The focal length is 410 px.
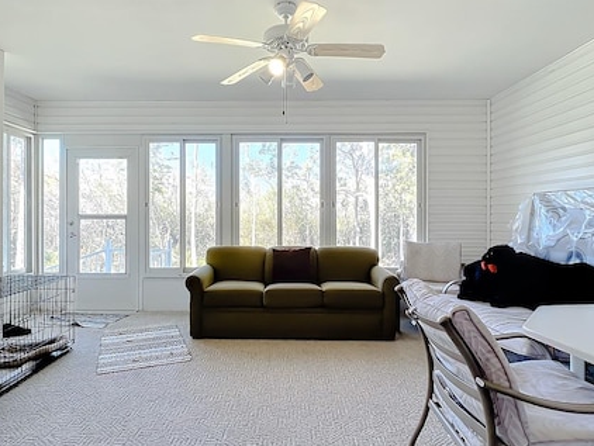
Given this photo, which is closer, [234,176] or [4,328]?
[4,328]

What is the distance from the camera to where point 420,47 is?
3.49m

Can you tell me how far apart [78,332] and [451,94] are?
16.2 feet

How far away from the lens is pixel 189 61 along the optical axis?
3.79m

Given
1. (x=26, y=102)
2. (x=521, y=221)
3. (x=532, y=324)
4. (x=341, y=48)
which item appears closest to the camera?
(x=532, y=324)

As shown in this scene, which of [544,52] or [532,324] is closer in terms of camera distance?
[532,324]

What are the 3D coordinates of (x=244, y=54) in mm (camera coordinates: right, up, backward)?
(-469, 1498, -3630)

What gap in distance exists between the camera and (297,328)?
3.96 metres

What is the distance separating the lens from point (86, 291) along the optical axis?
17.0ft

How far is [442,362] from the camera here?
1.66 m

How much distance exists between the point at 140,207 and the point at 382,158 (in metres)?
3.15

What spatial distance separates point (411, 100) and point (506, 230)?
6.36 ft

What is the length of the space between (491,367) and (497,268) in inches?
85.4

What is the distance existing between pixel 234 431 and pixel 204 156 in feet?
12.1

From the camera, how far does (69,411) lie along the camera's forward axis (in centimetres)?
247

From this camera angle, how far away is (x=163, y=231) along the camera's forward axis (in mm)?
5240

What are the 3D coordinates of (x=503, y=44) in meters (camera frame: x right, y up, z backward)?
(1.72, 1.50, -3.43)

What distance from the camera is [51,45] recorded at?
3475 millimetres

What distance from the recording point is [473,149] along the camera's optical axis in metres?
5.15

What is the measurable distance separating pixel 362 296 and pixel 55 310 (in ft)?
12.3

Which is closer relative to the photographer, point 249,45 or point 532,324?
point 532,324

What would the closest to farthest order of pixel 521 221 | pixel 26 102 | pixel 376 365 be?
pixel 376 365
pixel 521 221
pixel 26 102

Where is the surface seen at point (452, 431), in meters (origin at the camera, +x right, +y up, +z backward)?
(0.62, -0.83, -1.63)
